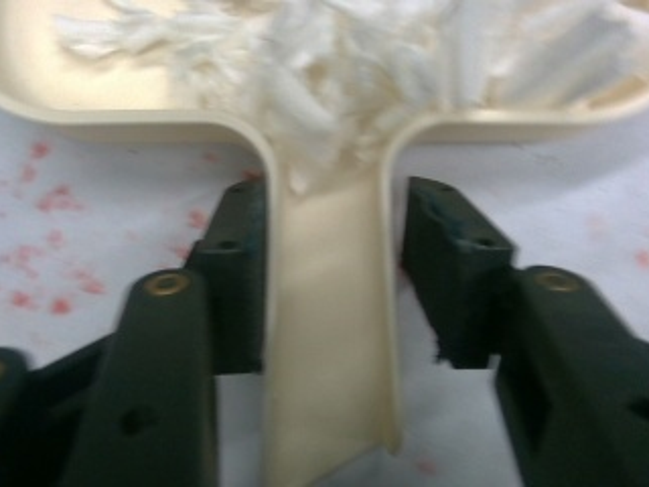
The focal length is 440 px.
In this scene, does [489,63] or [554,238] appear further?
[554,238]

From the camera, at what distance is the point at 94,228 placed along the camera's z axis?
0.360 ft

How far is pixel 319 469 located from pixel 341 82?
0.08m

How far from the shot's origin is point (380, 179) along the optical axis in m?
0.09

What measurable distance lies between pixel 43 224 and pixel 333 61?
0.08 metres

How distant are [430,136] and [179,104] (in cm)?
5.5

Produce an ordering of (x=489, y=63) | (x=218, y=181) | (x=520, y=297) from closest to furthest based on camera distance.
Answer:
(x=520, y=297) → (x=489, y=63) → (x=218, y=181)

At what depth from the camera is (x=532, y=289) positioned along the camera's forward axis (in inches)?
2.61

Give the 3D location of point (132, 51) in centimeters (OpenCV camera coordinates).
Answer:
(-4.2, -4.2, 9.6)

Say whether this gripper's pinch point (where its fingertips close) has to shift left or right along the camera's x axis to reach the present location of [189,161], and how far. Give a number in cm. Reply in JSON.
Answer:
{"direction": "left", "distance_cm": 3.7}

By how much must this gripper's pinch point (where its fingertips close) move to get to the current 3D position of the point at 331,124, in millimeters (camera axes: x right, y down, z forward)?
(-1, -19, -19)

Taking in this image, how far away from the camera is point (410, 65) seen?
0.09 metres

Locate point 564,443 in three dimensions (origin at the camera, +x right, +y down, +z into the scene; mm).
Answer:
(28, 23, 51)

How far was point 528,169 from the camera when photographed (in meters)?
0.12

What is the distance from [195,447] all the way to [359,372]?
5.5 cm

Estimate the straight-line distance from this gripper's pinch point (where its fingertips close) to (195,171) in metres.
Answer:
0.04

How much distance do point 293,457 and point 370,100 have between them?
0.250 ft

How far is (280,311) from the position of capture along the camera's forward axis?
9.2 centimetres

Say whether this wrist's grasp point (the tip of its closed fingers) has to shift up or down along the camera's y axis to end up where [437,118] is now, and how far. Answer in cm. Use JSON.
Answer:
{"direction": "up", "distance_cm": 2.0}

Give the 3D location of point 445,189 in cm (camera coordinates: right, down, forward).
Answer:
(2.5, -1.1, 9.1)

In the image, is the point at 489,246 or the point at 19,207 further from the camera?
the point at 19,207

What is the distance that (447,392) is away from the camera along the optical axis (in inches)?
4.18

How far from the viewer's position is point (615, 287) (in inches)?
4.37

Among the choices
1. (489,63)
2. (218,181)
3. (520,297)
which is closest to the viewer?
(520,297)

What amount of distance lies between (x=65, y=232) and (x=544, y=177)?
4.85 inches

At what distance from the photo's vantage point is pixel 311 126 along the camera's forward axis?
8.9 cm
